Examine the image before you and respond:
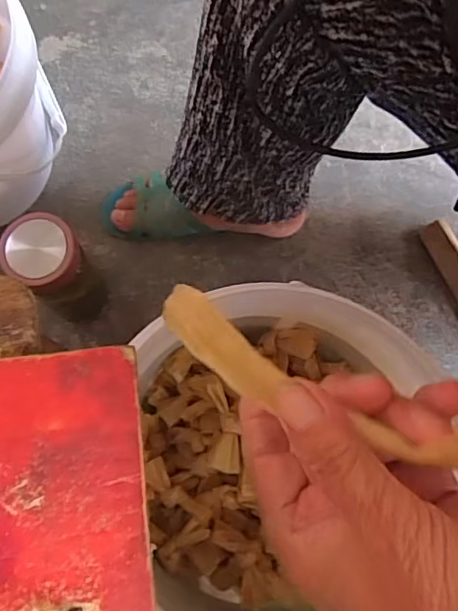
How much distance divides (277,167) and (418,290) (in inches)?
10.78

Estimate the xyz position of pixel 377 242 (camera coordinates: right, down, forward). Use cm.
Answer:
(17.5, -8.0, 68.9)

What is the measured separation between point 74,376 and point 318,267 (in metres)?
0.512

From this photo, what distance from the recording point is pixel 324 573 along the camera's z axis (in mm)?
198

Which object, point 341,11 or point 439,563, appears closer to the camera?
point 439,563

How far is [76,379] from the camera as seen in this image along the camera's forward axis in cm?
18.8

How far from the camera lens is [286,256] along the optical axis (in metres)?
0.673

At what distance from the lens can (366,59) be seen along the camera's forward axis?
0.334 meters

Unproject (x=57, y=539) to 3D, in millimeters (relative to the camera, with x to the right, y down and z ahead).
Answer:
(-56, 74, 177)

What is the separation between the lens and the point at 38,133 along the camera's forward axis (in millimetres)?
599

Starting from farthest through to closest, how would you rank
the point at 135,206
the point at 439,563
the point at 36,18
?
1. the point at 36,18
2. the point at 135,206
3. the point at 439,563

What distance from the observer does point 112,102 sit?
698 mm

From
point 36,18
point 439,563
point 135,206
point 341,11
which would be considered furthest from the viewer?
point 36,18

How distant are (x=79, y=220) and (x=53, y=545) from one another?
53.0 centimetres

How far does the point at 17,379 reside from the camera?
18.7 centimetres

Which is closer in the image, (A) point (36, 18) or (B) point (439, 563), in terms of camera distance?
(B) point (439, 563)

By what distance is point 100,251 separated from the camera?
653 millimetres

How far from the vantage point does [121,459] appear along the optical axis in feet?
0.605

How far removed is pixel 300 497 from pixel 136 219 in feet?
1.542

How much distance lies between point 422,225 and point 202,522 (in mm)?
434

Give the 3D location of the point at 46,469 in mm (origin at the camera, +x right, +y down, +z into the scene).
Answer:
(-61, 54, 181)

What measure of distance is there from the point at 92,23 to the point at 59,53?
6.6 centimetres
